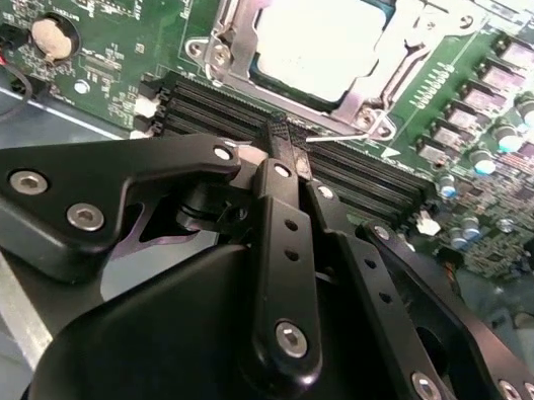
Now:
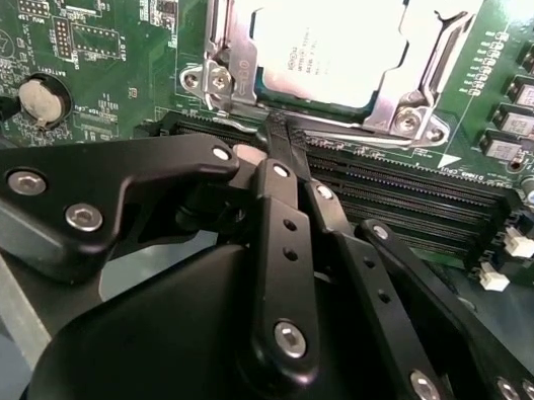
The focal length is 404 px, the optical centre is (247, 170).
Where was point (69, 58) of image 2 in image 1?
[85, 6]
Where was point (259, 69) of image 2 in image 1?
[257, 54]
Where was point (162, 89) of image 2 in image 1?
[167, 51]
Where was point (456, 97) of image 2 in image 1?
[406, 106]
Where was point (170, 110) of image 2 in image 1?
[171, 70]
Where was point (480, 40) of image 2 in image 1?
[432, 67]
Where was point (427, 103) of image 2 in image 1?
[383, 107]
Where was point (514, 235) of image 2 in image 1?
[425, 217]
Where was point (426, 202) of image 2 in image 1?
[366, 181]
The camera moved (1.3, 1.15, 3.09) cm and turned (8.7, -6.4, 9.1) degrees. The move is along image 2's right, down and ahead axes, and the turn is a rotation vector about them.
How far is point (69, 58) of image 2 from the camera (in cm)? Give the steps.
In image 1: (85, 6)
Lens distortion: small
Without the rotation = (85, 6) rotated by (-8.7, 6.4, -9.1) degrees = (124, 100)
Parallax in x = 124 - 69 = 55 px
Pixels from centre = 124 - 247 = -123 px
Depth = (focal length × move right - pixels from centre × move ahead) / parallax = (404 × 1.3 - (-123) × 3.09) / 55 = (525.2 - (-380.07)) / 55 = 905.27 / 55 = 16.5 cm
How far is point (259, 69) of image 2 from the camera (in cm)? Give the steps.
In image 1: (257, 54)
Lens distortion: small
Without the rotation = (257, 54) rotated by (-8.7, 6.4, -9.1) degrees = (288, 114)
Parallax in y = 114 - 69 = 45 px
Pixels from centre = 114 - 170 = -56 px
Depth = (focal length × move down - pixels from centre × move ahead) / parallax = (404 × 1.15 - (-56) × 3.09) / 45 = (464.6 - (-173.04)) / 45 = 637.64 / 45 = 14.2 cm
